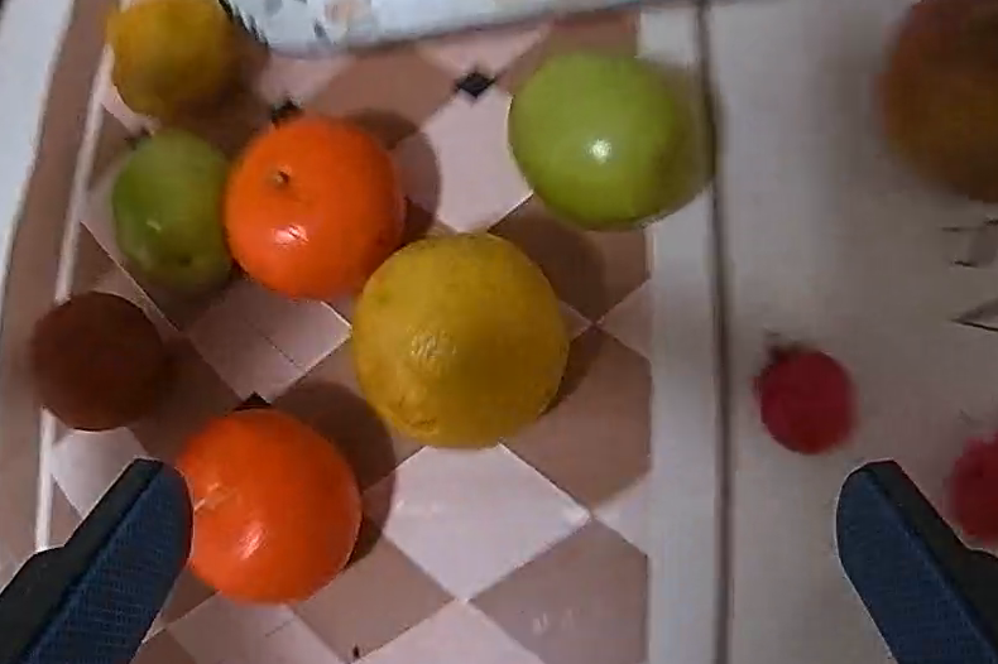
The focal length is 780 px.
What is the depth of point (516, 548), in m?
0.24
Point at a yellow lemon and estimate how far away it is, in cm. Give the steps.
Pixel: (457, 335)
Opposite edges: (351, 340), (567, 340)
Size in the image = 567 - 351 = 216 px
True size: about 6.2 cm
Distance = focal length * true size / size in the image = 780 * 6.2 / 216 = 22.4 cm
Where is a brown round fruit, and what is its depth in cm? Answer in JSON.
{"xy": [977, 90], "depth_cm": 17.8}
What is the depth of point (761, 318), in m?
0.23
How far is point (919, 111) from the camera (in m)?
0.19
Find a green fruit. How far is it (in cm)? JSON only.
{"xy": [163, 192], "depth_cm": 26.4}
